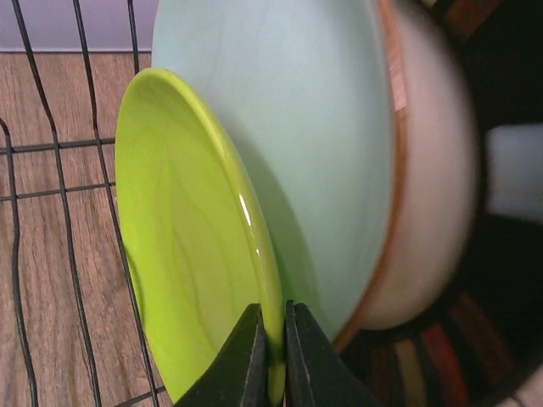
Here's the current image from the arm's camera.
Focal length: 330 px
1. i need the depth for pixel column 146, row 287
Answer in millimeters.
188
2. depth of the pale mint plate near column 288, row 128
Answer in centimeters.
11.1
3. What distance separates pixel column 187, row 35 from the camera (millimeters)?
163
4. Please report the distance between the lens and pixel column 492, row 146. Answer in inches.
3.5
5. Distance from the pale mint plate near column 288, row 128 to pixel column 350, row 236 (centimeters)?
4.2
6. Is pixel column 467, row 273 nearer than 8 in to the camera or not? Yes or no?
Yes.
